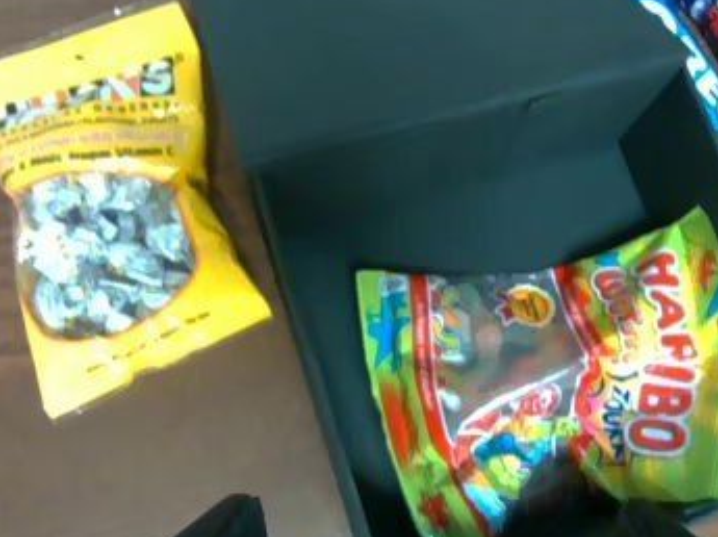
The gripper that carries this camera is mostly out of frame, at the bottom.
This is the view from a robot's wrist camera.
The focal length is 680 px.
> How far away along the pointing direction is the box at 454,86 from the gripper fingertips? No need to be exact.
21 centimetres.
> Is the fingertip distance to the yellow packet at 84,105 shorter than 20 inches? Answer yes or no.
yes
